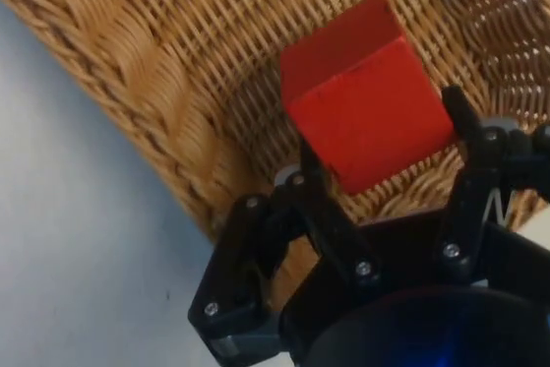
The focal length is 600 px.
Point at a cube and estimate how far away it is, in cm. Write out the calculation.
Pixel: (364, 112)
Edges: (299, 131), (421, 65)
Apparent size = √((421 − 299)² + (131 − 65)²) = 139 px
Actual size ≈ 4.3 cm
Depth = focal length × actual size ÷ apparent size = 600 × 4.3 ÷ 139 = 18.6 cm
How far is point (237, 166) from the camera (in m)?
0.289
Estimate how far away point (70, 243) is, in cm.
30.7
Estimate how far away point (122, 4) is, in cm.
26.5
